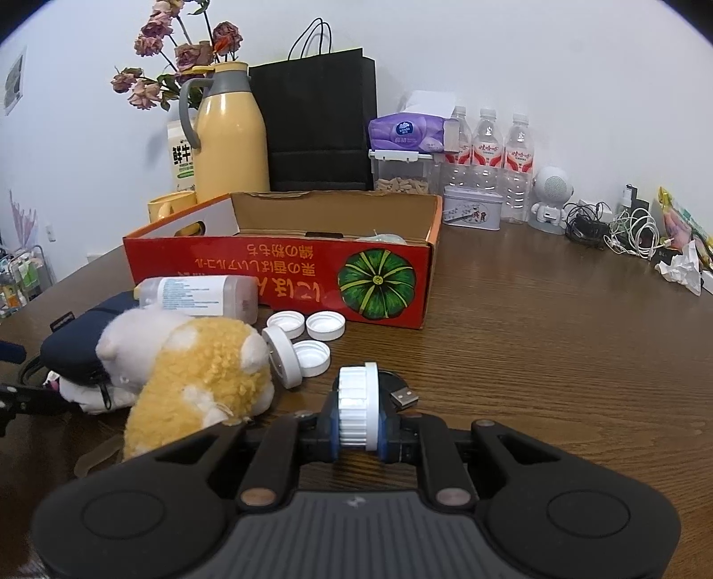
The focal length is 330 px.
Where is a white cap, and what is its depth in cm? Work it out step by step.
Position in the image: (357, 405)
Edges: (338, 406), (379, 406)
Apparent size = 379 − 338 = 41 px
Real size ≈ 1.4 cm
Depth = focal length × real size ÷ apparent size = 330 × 1.4 ÷ 41 = 11.3 cm
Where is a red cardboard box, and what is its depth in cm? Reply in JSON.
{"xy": [295, 242], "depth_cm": 24.6}
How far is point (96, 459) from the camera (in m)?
0.140
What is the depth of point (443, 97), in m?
0.497
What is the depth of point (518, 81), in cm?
47.9
